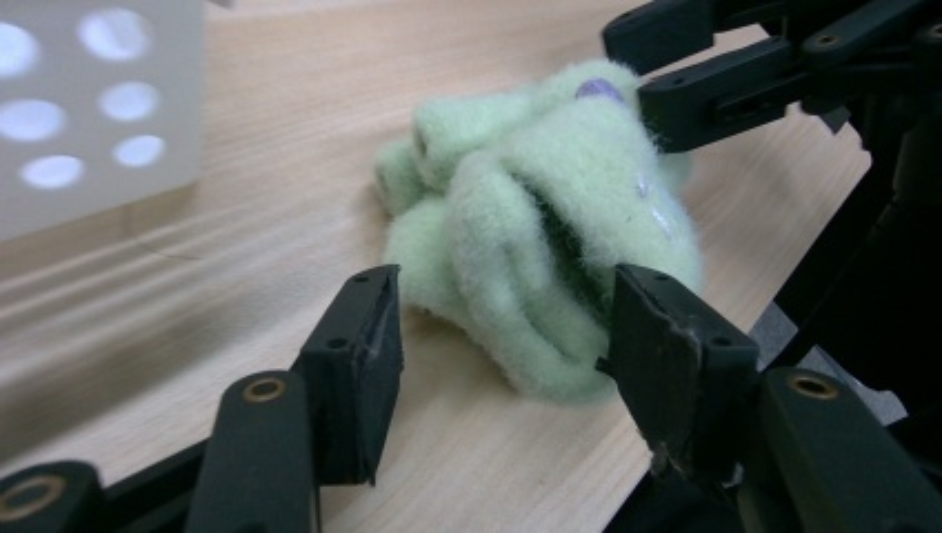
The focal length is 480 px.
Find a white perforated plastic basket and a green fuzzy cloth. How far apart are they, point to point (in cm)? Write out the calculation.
White perforated plastic basket: at (98, 56), depth ≈ 7.6 cm
Green fuzzy cloth: at (527, 183), depth ≈ 11.0 cm
Gap across the image ≈ 7.3 cm
Depth gap = 11.0 - 7.6 = 3.4 cm
Straight-line distance = sqrt(gap across the image^2 + depth gap^2) = sqrt(7.3^2 + 3.4^2) = 8.1 cm
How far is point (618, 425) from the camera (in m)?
0.15
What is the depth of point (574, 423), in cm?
14.3
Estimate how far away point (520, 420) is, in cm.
13.6
